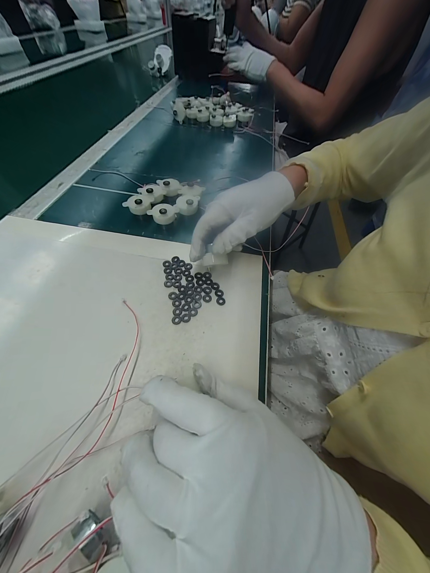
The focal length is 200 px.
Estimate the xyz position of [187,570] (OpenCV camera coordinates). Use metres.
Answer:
(-0.013, 0.133, 0.094)

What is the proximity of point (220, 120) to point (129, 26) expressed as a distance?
1631 mm

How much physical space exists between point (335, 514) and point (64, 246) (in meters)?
0.370

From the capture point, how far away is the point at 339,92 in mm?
555

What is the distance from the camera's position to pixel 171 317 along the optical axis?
0.736ft

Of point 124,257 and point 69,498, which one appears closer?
point 69,498

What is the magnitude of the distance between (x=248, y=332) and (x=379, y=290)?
13.5 centimetres

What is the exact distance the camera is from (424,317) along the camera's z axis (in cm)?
16.3

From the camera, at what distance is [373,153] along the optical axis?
265 mm

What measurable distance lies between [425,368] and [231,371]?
154 millimetres

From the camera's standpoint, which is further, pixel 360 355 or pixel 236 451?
pixel 360 355

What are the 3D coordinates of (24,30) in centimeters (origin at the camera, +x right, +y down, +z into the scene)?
(-91.4, -122.9, 95.9)

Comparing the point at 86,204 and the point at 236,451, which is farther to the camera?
the point at 86,204

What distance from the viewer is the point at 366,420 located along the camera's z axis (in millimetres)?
195

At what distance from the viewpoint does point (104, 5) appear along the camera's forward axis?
119.0 centimetres

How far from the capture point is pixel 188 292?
0.241 m

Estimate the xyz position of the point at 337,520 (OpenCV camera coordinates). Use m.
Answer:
(0.071, 0.136, 0.116)

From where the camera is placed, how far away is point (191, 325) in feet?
0.721

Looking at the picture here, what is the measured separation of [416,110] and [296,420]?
1.366ft

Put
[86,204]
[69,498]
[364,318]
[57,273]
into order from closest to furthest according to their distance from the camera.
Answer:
[69,498] → [364,318] → [57,273] → [86,204]

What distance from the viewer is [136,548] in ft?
0.330

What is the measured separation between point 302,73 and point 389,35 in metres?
0.380

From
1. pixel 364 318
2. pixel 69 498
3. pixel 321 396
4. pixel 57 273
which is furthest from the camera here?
pixel 321 396
